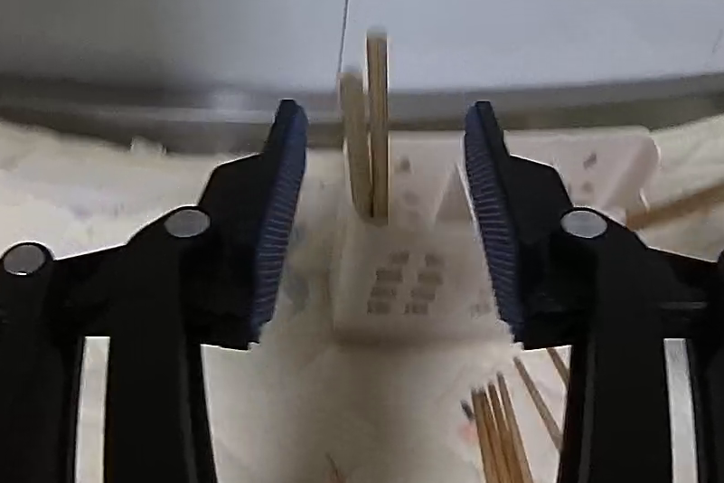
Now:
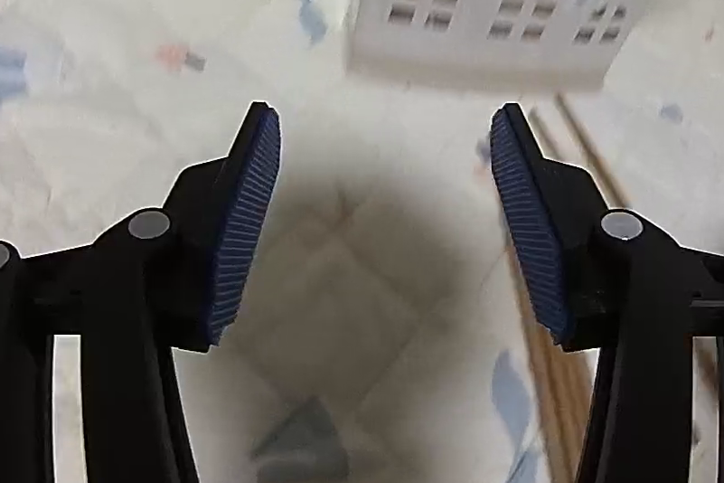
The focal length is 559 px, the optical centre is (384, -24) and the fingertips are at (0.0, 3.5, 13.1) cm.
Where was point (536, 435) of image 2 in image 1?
out of view
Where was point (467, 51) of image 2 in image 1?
[448, 324]
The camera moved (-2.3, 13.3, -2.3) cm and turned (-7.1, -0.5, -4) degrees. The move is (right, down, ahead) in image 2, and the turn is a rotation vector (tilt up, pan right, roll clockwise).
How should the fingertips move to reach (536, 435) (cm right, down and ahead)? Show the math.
Match in image 1: out of view, so can't triangulate
Depth ~ 18.1 cm
Right of the camera ~ 6.8 cm
Down from the camera ~ 20.7 cm
Offset = (right, down, depth) - fingertips = (6.8, 20.7, 18.1) - (0.0, 3.5, 13.1) = (6.8, 17.2, 5.0) cm
Is that point where the fingertips would close? no
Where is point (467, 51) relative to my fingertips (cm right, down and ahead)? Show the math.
Match in image 1: (448, 324)
Lens distortion: too large to triangulate
Depth ~ 34.3 cm
Right of the camera = (x - centre x) * depth / focal length = (467 - 384) * 34.3 / 559 = 5.1 cm
Down from the camera = (y - centre y) * depth / focal length = (51 - (-24)) * 34.3 / 559 = 4.6 cm
Offset = (right, down, depth) - fingertips = (5.1, 4.6, 34.3) - (0.0, 3.5, 13.1) = (5.1, 1.1, 21.2) cm
Is that point where the fingertips would close? no
